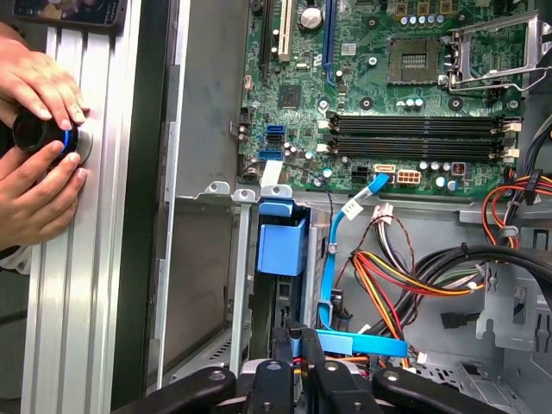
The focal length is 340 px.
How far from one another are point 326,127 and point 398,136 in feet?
0.209

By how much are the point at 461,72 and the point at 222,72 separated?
0.202 meters

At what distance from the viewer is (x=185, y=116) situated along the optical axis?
24.3 centimetres

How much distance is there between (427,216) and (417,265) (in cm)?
5.6

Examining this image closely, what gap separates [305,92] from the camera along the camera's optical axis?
32.0cm

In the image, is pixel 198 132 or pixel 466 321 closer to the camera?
pixel 198 132

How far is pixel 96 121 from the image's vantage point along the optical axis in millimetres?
398

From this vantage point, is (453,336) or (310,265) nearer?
(310,265)

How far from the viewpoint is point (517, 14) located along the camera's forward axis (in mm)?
277

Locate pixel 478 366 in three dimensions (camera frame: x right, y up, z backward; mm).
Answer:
(175, -134, -292)

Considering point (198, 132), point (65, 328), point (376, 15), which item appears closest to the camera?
point (198, 132)

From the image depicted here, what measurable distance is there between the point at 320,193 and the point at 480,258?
14.0cm

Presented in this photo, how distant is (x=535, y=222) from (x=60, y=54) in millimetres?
517

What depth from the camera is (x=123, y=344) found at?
18.4 centimetres

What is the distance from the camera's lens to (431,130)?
0.288 metres

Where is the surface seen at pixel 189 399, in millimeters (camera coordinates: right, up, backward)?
(-23, -51, -91)

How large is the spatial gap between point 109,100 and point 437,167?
0.360m

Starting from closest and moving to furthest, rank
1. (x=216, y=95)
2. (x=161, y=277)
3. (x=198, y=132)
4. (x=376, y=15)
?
(x=161, y=277), (x=198, y=132), (x=216, y=95), (x=376, y=15)

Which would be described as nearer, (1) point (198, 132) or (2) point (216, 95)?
(1) point (198, 132)

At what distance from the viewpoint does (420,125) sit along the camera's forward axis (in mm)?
291

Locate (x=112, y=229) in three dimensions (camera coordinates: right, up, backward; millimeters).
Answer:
(-188, -21, -391)

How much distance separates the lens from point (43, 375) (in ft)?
1.319

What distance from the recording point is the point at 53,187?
0.367 m
